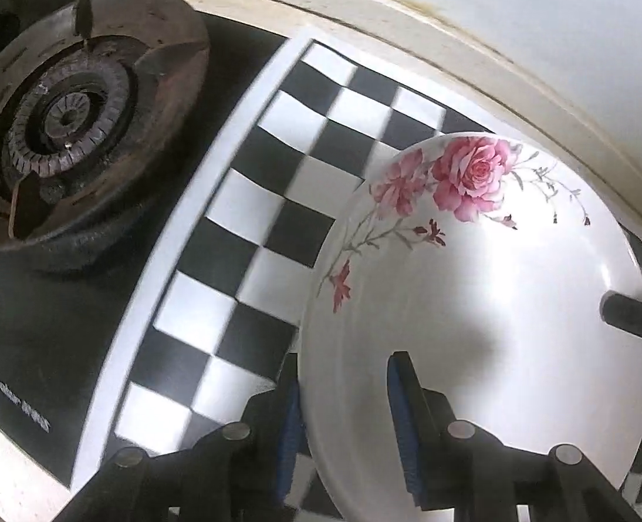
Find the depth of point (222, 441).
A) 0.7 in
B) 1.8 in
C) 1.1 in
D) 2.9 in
D) 2.9 in
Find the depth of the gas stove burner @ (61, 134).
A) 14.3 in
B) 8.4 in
B) 8.4 in
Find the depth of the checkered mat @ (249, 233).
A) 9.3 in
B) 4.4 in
A) 9.3 in
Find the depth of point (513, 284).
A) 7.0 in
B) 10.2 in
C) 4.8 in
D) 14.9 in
A) 7.0 in
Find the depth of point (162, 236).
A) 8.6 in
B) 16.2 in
A) 8.6 in
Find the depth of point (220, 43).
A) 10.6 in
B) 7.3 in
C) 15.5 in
A) 10.6 in
